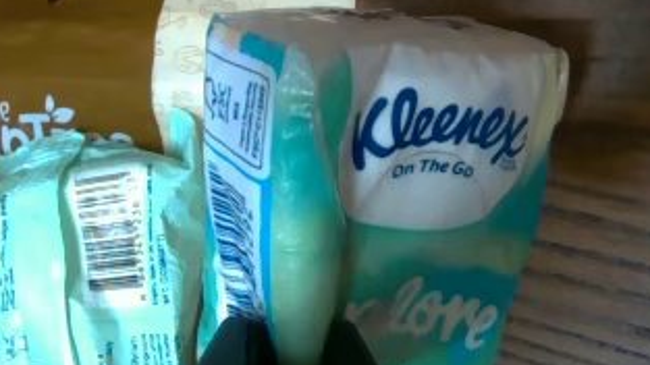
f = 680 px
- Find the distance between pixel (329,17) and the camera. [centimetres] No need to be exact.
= 9
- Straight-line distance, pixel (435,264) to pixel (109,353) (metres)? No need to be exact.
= 0.07
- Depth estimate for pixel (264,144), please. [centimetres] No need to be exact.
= 7
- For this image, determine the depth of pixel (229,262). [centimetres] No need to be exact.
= 9
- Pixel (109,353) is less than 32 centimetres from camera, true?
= yes
